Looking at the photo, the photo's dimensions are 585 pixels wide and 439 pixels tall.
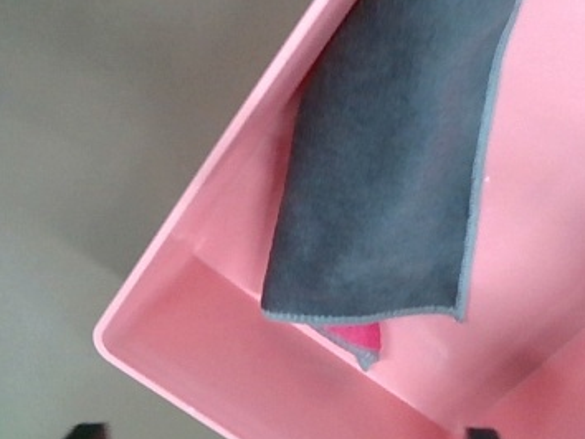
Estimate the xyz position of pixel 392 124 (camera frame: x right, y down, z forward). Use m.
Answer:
(0.051, -0.048, 0.320)

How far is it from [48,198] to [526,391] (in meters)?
0.32

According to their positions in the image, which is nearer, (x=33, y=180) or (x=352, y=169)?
(x=352, y=169)

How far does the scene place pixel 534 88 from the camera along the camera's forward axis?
32.1 centimetres

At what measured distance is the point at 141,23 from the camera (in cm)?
35.5

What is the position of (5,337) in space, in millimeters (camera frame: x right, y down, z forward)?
(-209, 86, 480)

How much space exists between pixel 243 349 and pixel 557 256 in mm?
191

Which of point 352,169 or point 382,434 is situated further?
point 382,434

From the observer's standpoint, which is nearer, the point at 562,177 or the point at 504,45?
the point at 504,45

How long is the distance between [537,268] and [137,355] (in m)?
0.23

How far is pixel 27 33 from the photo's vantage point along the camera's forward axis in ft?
1.22

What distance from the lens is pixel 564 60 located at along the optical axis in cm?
31.2

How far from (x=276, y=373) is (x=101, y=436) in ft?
0.77

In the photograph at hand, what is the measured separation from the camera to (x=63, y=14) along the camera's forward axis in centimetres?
36.2

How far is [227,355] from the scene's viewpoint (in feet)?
1.22

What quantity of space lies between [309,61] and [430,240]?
0.12 m

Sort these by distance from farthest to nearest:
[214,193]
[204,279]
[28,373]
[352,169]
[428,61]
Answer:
[28,373] → [204,279] → [214,193] → [352,169] → [428,61]

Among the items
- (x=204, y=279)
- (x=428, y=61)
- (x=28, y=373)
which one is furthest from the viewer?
(x=28, y=373)

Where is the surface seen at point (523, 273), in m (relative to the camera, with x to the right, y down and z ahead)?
(0.135, 0.031, 0.368)

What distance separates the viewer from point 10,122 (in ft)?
1.31

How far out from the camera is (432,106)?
0.31 meters

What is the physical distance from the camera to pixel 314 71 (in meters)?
0.34

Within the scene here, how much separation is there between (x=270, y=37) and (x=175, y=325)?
0.17 m
